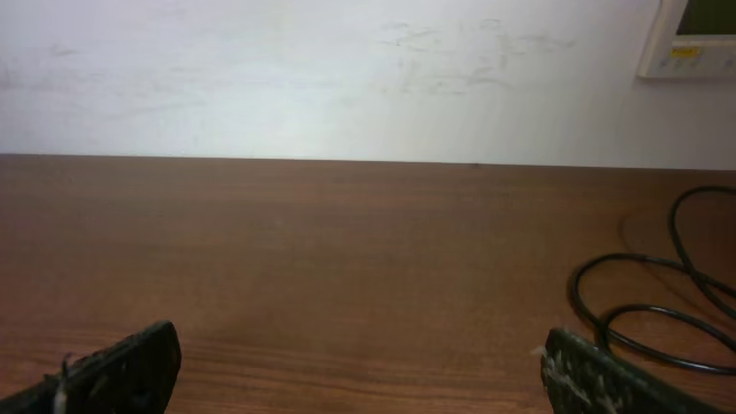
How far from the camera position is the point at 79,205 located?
504mm

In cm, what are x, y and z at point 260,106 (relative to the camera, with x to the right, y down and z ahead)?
(-16.7, -16.1, 59.9)

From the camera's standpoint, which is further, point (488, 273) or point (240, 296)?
point (488, 273)

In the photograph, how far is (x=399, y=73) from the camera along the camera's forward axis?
55.8 centimetres

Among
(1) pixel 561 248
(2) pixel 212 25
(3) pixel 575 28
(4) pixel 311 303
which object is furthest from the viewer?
(2) pixel 212 25

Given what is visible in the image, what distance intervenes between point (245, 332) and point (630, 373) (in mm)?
297

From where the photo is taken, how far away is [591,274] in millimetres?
374

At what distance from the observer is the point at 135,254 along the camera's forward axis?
408mm

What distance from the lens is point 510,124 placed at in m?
0.583

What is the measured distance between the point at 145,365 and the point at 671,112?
71.7cm

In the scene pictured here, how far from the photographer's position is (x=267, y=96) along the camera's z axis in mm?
591

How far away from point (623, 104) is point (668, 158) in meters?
0.127

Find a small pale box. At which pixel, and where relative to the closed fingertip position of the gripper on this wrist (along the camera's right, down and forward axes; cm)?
(688, 39), offset (43.4, -25.9, 40.2)

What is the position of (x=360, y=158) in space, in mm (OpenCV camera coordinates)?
(-7, -81, 629)

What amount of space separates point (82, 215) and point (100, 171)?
149mm

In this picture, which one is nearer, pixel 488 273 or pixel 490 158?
pixel 488 273

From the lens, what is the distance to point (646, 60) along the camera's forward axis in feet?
1.698

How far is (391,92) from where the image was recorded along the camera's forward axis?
1.880 ft
